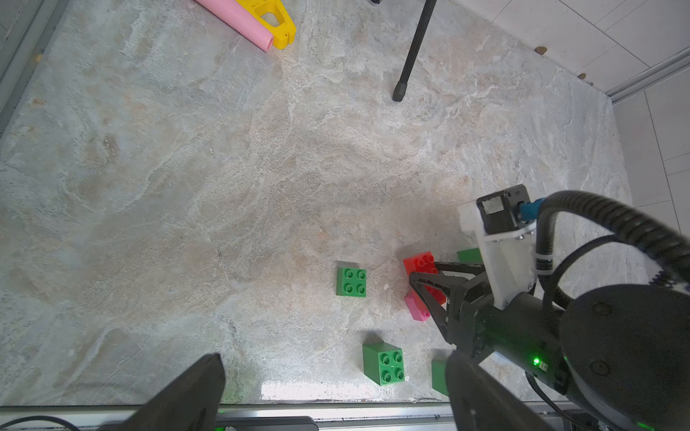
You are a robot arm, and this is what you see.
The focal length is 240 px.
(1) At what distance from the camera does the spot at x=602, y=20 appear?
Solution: 51.5 centimeters, roughly.
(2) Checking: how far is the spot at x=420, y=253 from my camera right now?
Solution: Roughly 32.0 centimeters from the viewpoint.
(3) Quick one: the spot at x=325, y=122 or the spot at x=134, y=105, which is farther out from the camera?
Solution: The spot at x=325, y=122, I'd say.
